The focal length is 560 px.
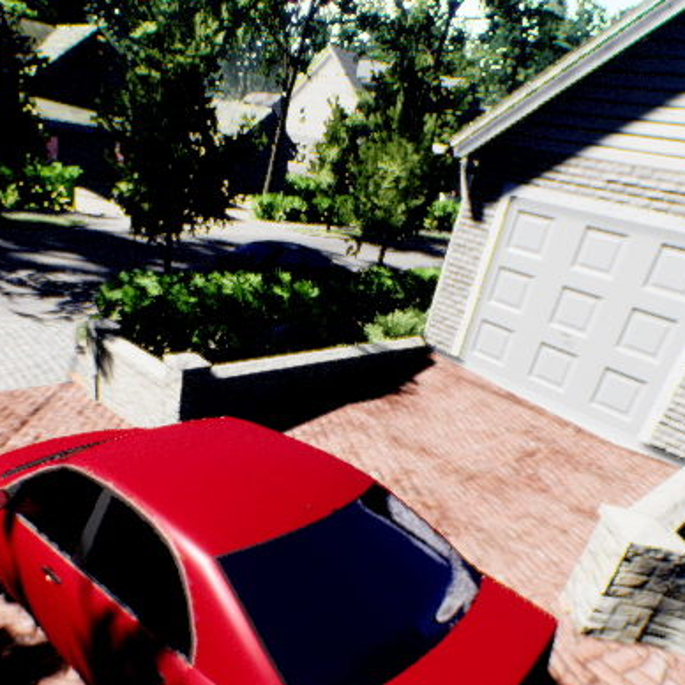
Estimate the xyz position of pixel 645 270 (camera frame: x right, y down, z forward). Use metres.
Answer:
(4.19, -0.94, 8.62)

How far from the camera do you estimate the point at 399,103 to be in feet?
59.8

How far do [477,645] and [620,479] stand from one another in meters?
5.91

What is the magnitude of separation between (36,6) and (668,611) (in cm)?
7159

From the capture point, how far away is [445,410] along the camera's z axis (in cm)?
942

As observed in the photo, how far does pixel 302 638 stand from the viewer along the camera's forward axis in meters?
2.32

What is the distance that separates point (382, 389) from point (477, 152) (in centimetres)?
419

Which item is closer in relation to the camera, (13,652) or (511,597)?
(511,597)

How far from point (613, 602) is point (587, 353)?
18.6 feet

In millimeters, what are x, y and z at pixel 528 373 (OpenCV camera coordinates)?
(3072, 571, 9858)

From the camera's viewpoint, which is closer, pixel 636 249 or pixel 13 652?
pixel 13 652

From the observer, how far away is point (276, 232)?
29447 mm

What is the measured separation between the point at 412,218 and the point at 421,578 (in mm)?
17111

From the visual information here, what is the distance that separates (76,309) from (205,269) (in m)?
6.73

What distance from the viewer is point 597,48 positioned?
329 inches

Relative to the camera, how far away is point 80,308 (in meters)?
13.4

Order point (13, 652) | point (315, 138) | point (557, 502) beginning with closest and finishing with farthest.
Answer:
point (13, 652), point (557, 502), point (315, 138)

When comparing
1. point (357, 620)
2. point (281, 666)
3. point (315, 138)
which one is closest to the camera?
point (281, 666)

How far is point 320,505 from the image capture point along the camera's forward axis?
3012mm

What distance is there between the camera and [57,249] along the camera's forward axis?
18113mm

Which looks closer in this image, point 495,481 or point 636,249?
point 495,481

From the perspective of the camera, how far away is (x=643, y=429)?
8.67 meters

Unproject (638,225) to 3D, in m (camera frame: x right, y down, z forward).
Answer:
(4.07, -1.57, 8.66)
